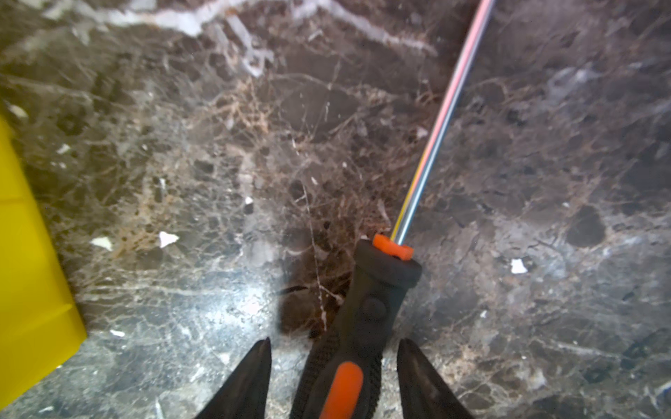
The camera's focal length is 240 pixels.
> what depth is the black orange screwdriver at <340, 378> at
About 3.1 inches.
